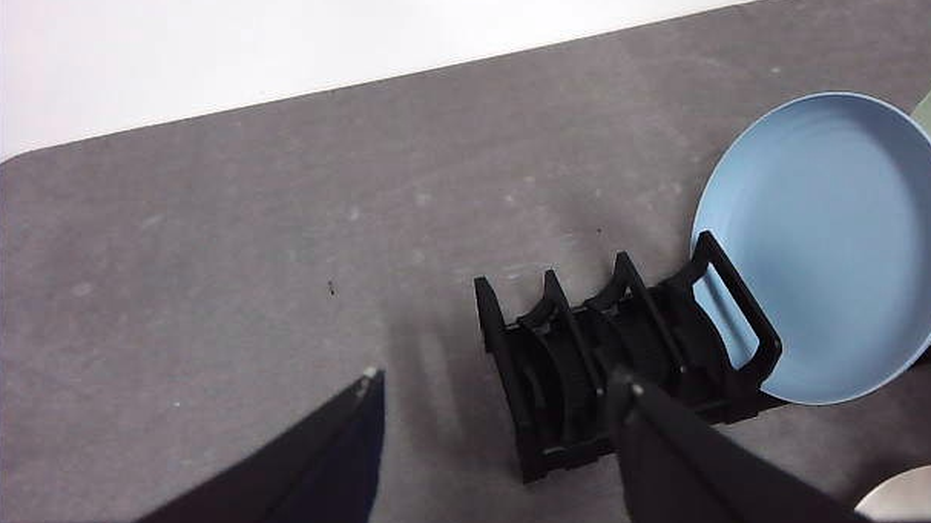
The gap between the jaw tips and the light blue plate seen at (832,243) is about 416 millimeters.
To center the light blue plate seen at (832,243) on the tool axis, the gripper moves 224 millimeters to the right and 89 millimeters down.
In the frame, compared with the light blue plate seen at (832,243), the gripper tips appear lower.
